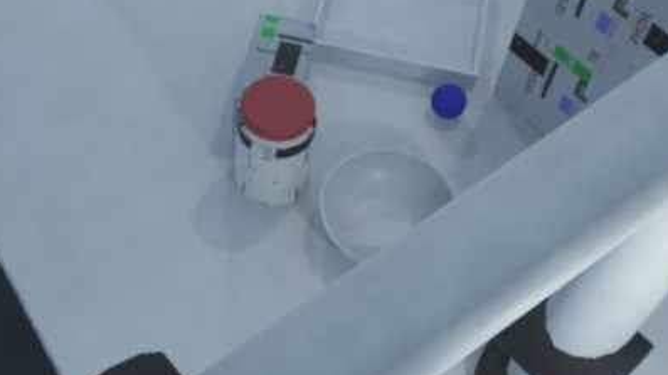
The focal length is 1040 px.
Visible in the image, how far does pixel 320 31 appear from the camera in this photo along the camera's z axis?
122.7 centimetres

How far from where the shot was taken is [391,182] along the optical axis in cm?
111.2

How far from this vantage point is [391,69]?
1.203 metres

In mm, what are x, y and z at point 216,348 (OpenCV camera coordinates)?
(-113, 155, 1005)

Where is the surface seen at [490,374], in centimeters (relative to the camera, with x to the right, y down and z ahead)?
(14.3, 17.1, 98.2)

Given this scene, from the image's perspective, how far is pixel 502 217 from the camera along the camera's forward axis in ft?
1.777

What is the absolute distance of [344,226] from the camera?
1.083 metres

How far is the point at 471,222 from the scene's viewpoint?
542 mm

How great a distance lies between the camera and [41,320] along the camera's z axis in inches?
39.46

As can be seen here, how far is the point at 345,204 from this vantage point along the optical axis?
3.594ft

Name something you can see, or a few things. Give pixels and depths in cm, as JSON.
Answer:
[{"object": "ball", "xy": [448, 101], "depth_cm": 114.7}, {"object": "bowl", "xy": [379, 199], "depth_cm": 110.8}]
